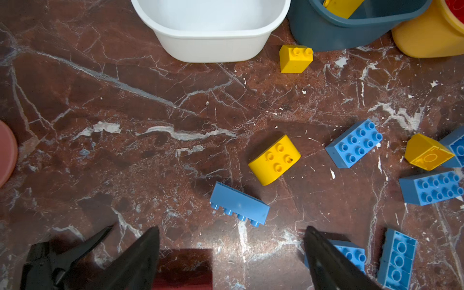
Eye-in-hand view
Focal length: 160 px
### In a per-half count of items, which half's total, left or right, does the blue brick at (x=361, y=137) add to?
Right.

### A point further along the ray from the yellow lego at (x=269, y=165) past the blue brick at (x=361, y=137) lies on which side of the blue brick at (x=361, y=137), left or right?
Right.

